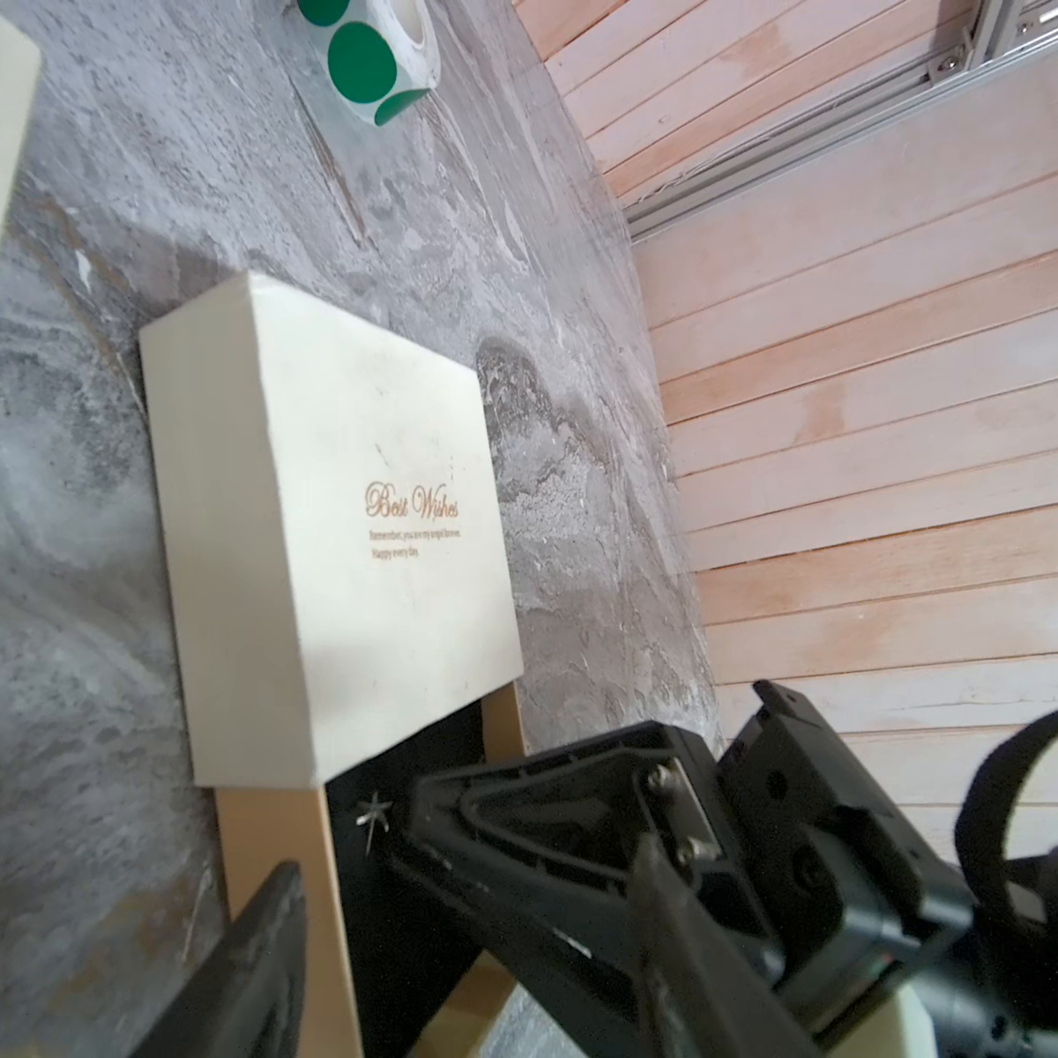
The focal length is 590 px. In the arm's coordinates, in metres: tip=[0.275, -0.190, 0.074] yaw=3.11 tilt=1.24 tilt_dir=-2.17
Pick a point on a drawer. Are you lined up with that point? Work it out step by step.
Drawer: pixel (272, 823)
Going straight down, the gripper lands at: (235, 871)
Error right in the image ≈ -0.006 m, after correcting for the viewing angle (in raw pixels, the point is right of the landing spot)
Error up in the image ≈ 0.008 m
Image right, in the arm's axes = (cos(yaw), sin(yaw)) = (cos(3.11), sin(3.11)) = (-1.000, 0.032)
Image up, in the arm's axes = (-sin(yaw), cos(yaw)) = (-0.032, -1.000)
Move = error right * image right + error up * image up = -0.006 * (-1.000, 0.032) + 0.008 * (-0.032, -1.000) = (0.006, -0.008) m
Target = tip + move = (0.275, -0.190) + (0.006, -0.008) = (0.281, -0.198) m
Length of the move = sqrt(0.006^2 + (-0.008)^2) = 0.010 m
Lined up (within 0.02 m)? 0.010 < 0.02, so yes
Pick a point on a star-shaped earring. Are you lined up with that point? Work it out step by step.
Star-shaped earring: pixel (375, 813)
Going straight down, the gripper lands at: (235, 871)
Error right in the image ≈ 0.025 m
Error up in the image ≈ 0.011 m
Image right, in the arm's axes = (cos(yaw), sin(yaw)) = (cos(3.11), sin(3.11)) = (-1.000, 0.032)
Image up, in the arm's axes = (-sin(yaw), cos(yaw)) = (-0.032, -1.000)
Move = error right * image right + error up * image up = 0.025 * (-1.000, 0.032) + 0.011 * (-0.032, -1.000) = (-0.025, -0.010) m
Target = tip + move = (0.275, -0.190) + (-0.025, -0.010) = (0.250, -0.200) m
Length of the move = sqrt((-0.025)^2 + (-0.010)^2) = 0.027 m
Lined up (within 0.02 m)? 0.027 >= 0.02, so no
